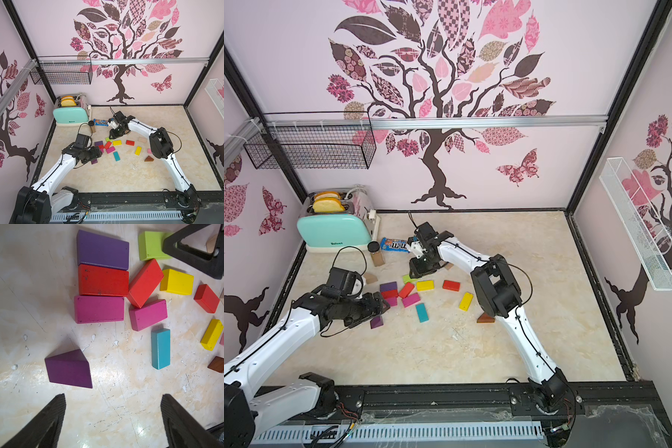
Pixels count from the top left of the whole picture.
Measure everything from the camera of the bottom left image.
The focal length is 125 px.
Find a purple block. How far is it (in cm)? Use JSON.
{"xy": [102, 248], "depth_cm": 14.0}
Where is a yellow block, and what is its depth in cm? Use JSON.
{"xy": [176, 281], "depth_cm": 19.6}
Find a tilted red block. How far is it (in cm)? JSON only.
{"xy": [145, 281], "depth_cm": 17.0}
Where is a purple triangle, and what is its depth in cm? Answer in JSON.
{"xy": [68, 369], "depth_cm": 13.3}
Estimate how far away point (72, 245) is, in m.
0.138
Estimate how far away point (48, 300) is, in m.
0.136
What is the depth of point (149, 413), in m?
0.242
